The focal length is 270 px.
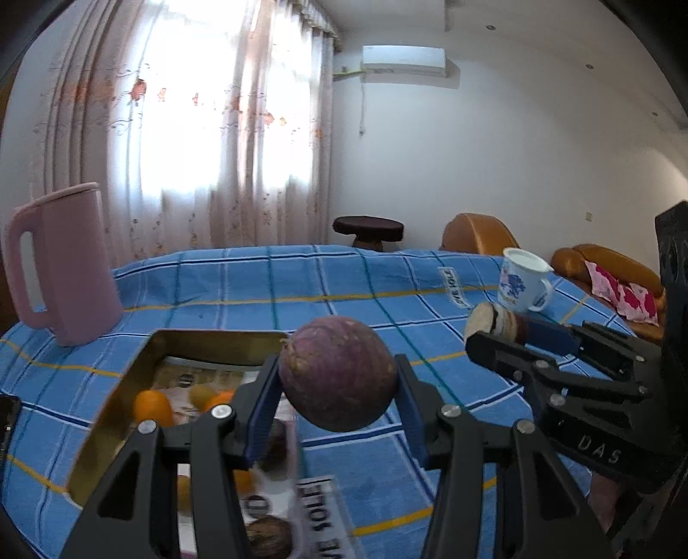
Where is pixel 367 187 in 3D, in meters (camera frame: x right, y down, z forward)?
(0.294, -1.035, 2.401)

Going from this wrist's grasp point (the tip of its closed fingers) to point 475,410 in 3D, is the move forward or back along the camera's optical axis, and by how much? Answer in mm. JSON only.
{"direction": "forward", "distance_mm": 78}

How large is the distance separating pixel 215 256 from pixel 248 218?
1.158 meters

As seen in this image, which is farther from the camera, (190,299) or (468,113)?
(468,113)

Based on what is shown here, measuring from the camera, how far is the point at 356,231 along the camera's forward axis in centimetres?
203.6

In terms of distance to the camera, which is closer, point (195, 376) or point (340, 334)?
point (340, 334)

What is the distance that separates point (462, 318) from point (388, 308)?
0.117 m

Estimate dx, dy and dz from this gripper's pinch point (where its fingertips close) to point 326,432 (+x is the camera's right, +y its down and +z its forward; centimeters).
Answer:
(-0.8, 7.6, 5.9)

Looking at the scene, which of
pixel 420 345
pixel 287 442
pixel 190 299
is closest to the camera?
pixel 287 442

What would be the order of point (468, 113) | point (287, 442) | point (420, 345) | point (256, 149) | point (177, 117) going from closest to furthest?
point (287, 442) → point (420, 345) → point (177, 117) → point (256, 149) → point (468, 113)

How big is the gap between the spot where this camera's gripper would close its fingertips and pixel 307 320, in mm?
216

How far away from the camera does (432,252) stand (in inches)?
19.02

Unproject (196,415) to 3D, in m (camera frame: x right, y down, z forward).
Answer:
(-0.120, 0.104, 0.185)

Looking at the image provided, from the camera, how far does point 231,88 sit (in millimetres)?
964

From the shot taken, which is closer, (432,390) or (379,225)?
(432,390)

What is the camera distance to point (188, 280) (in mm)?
368

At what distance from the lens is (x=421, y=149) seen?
2.112 metres

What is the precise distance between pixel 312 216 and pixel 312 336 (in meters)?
2.237

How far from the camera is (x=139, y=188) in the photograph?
73.3cm

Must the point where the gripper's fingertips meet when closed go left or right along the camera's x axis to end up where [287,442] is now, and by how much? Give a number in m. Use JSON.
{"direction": "left", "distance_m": 0.028}

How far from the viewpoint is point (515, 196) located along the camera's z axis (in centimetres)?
197.4

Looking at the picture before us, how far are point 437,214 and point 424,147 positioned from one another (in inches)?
26.18

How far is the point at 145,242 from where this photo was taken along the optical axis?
835 mm

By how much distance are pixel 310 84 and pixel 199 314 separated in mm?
2229

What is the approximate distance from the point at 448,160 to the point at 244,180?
6.043 feet

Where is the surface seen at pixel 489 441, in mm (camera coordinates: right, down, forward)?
(48, 46, 63)

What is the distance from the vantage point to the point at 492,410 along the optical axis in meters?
0.205
